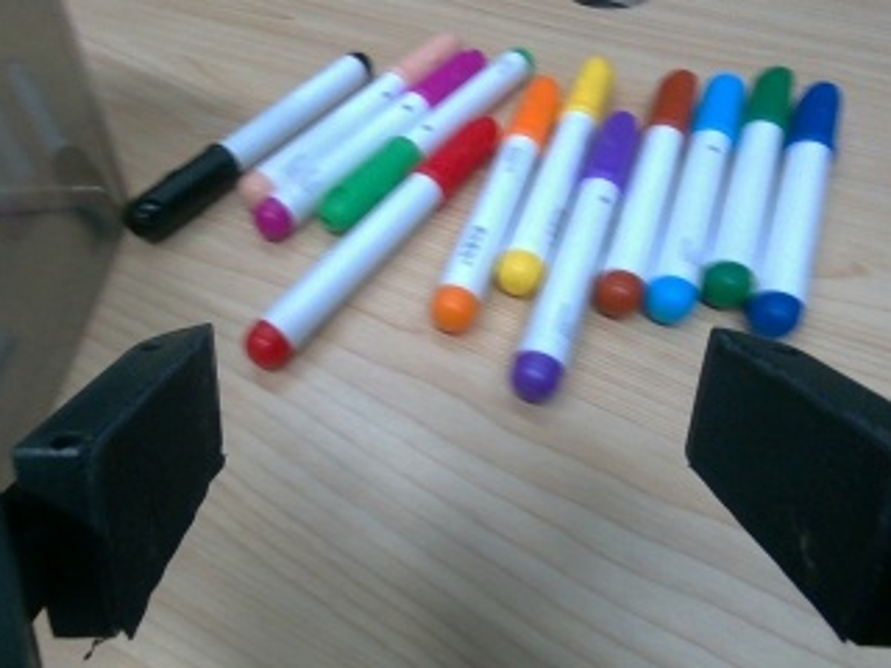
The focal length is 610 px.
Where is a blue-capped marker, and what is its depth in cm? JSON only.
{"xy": [786, 263], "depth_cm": 18.6}
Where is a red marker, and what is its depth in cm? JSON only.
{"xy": [360, 254], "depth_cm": 19.9}
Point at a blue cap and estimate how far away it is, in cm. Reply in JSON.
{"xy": [722, 104], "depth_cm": 23.5}
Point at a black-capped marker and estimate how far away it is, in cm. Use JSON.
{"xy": [201, 182], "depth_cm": 22.5}
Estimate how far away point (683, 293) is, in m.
0.183
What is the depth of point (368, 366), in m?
0.187
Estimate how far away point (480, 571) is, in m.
0.150
